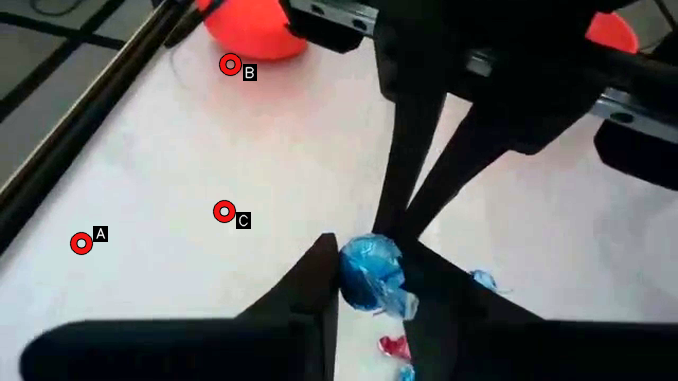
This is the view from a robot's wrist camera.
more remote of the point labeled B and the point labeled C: point labeled B
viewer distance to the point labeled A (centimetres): 29.7
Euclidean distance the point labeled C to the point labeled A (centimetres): 12.2
